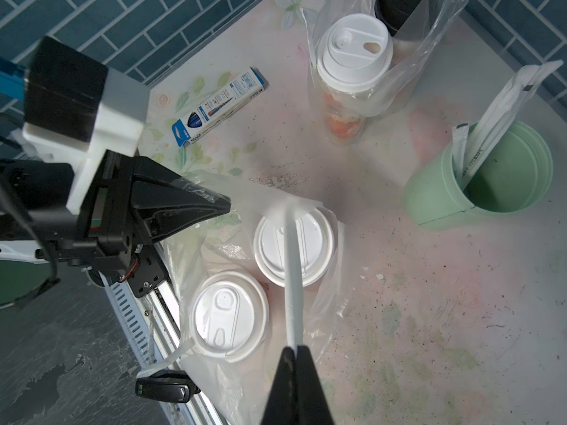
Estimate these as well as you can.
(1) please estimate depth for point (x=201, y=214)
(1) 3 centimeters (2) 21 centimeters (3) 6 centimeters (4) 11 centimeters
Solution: 2
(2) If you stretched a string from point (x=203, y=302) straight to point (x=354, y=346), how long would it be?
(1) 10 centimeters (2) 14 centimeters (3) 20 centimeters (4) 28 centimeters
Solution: 4
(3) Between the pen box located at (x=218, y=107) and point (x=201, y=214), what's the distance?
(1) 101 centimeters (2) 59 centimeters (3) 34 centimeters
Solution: 3
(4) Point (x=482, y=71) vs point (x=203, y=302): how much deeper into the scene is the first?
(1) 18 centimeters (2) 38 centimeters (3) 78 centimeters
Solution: 1
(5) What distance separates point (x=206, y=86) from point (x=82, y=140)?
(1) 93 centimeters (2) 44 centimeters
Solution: 2
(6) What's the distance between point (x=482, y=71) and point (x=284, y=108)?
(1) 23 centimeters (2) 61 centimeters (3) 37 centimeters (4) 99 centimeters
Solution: 3
